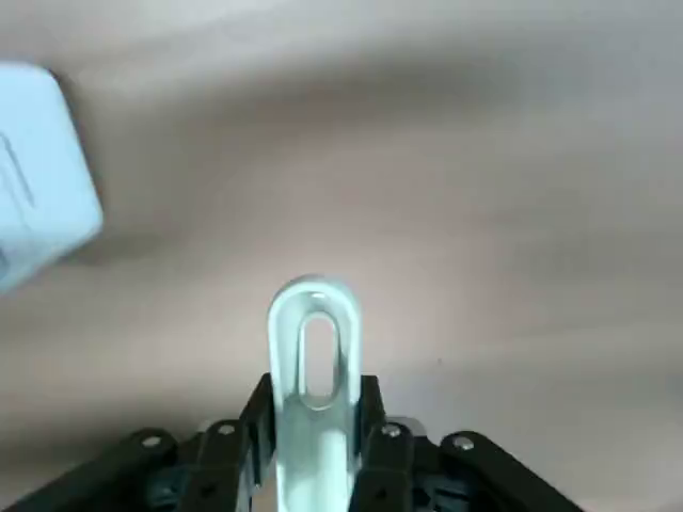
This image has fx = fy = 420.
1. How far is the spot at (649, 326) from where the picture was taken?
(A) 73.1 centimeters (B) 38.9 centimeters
B
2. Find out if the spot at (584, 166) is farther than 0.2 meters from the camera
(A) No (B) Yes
B
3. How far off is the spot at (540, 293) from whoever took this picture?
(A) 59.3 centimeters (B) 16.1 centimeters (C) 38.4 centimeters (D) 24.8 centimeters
C
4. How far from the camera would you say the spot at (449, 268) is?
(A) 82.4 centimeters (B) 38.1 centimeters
B
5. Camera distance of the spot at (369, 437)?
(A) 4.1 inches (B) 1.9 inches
A
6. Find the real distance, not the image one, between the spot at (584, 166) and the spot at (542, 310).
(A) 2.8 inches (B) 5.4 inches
B
